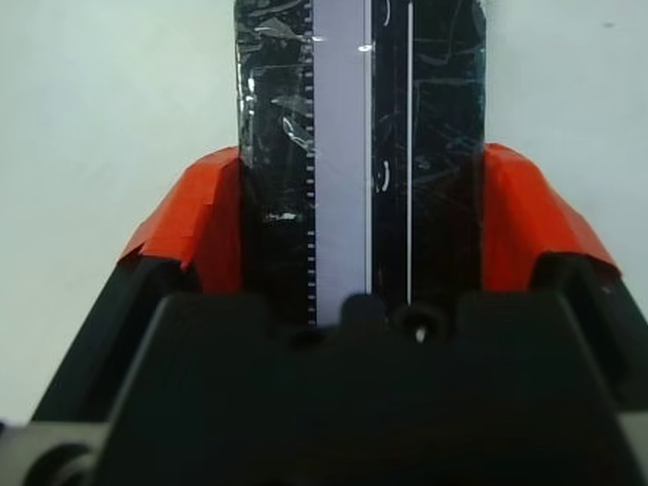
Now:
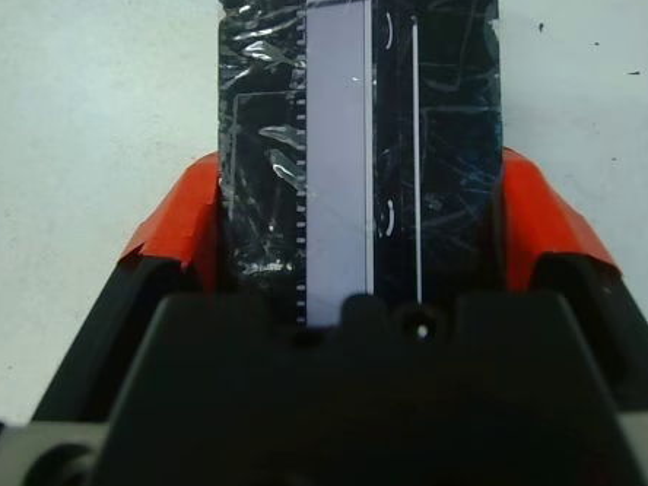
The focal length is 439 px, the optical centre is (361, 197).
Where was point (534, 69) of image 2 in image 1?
[513, 0]
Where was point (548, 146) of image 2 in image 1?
[512, 51]
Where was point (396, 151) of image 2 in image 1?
moved
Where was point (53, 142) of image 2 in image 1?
out of view
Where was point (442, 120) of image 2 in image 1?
moved
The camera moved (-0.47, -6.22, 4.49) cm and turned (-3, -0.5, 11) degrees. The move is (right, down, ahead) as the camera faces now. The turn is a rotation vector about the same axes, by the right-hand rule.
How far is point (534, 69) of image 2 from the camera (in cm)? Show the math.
In image 1: (513, 0)
Lens distortion: small
With the camera's turn undone = (513, 0) rotated by (3, 0.5, -11) degrees = (478, -56)
Disparity in y = -56 − 69 = -125 px
Pixels from centre = -56 − 197 = -253 px
Depth = (focal length × move down − pixels from centre × move ahead) ÷ disparity = (439 × (-6.22) − (-253) × 4.49) ÷ (-125) = (-2730.58 − (-1135.97)) ÷ (-125) = -1594.61 ÷ (-125) = 12.8 cm
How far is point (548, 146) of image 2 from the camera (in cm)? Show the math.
In image 1: (512, 51)
Lens distortion: small
With the camera's turn undone = (512, 51) rotated by (3, 0.5, -11) degrees = (486, -3)
Disparity in y = -3 − 146 = -149 px
Pixels from centre = -3 − 197 = -200 px
Depth = (focal length × move down − pixels from centre × move ahead) ÷ disparity = (439 × (-6.22) − (-200) × 4.49) ÷ (-149) = (-2730.58 − (-898)) ÷ (-149) = -1832.58 ÷ (-149) = 12.3 cm
